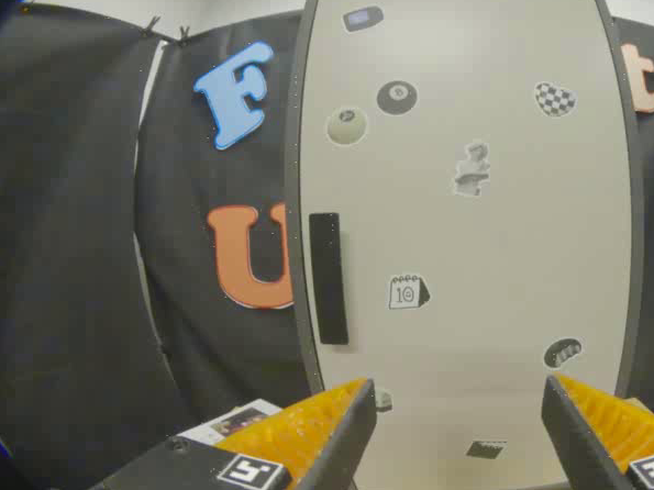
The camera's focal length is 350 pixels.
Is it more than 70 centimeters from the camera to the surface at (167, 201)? yes
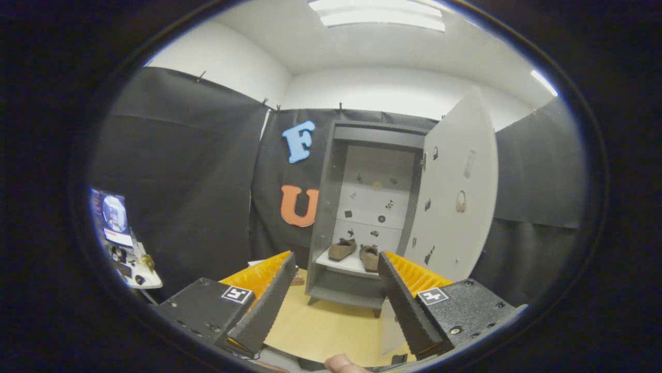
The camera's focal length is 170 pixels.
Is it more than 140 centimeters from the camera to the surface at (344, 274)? no
